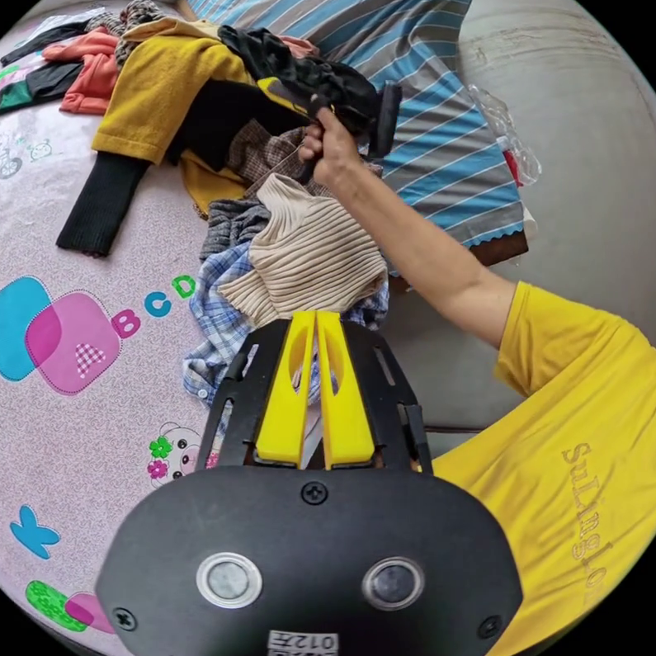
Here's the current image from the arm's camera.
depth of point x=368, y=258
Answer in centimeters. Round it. approx. 48 centimeters
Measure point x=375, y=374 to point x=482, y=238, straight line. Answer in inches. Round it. approx. 35 inches
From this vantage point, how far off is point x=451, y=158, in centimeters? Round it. approx. 58 centimeters
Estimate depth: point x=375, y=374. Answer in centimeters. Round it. approx. 9 centimeters
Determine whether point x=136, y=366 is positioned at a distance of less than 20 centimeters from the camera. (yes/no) no
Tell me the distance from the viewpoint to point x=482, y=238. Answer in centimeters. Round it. approx. 70 centimeters
